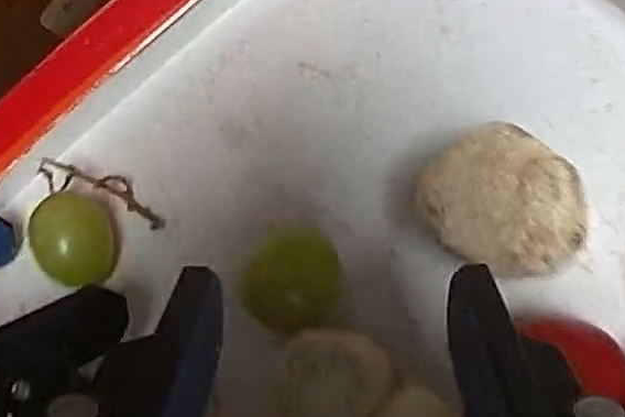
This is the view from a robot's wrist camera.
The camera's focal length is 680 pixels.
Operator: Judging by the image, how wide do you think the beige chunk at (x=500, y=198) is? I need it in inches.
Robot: 1.4
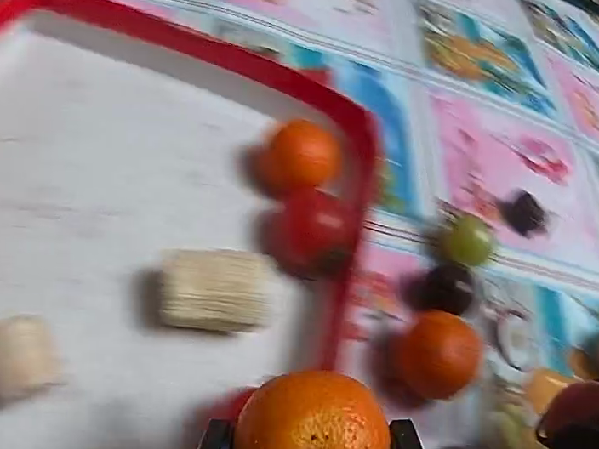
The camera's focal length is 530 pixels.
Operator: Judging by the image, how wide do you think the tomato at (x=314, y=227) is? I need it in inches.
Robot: 1.3
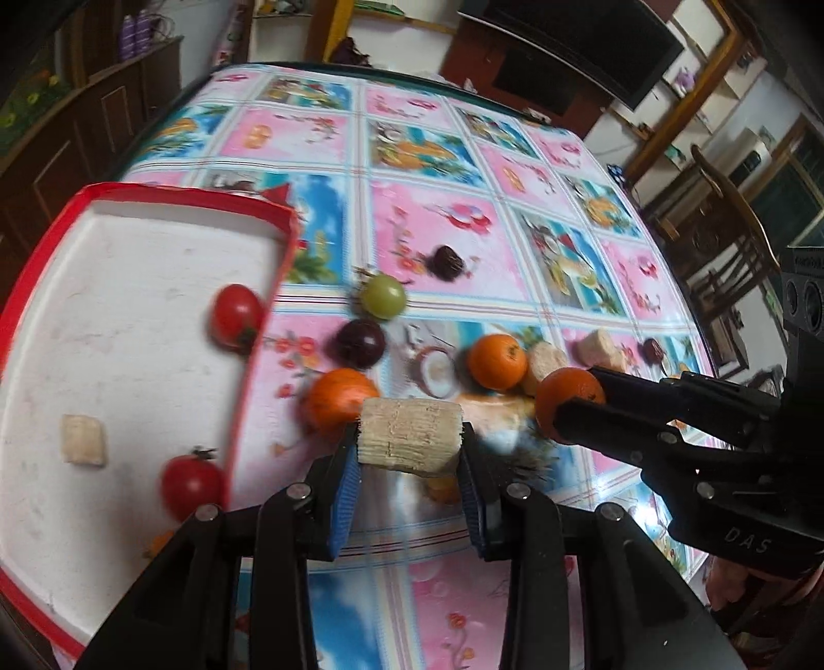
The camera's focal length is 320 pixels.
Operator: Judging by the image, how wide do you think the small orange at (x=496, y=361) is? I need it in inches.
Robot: 1.3
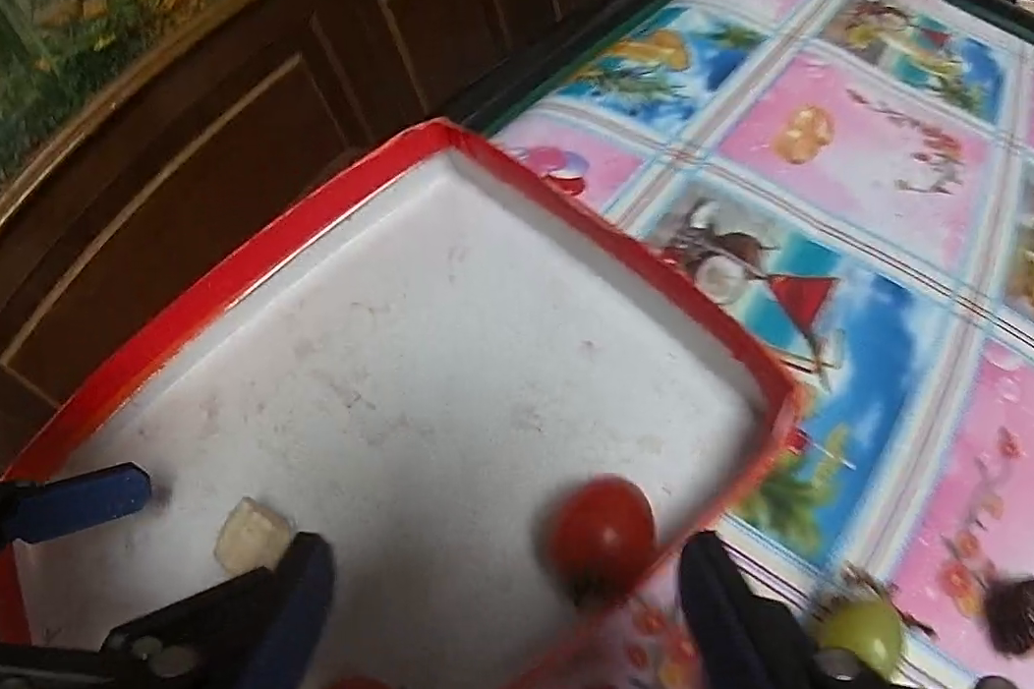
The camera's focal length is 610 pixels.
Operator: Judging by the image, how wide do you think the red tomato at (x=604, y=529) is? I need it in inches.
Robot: 1.3
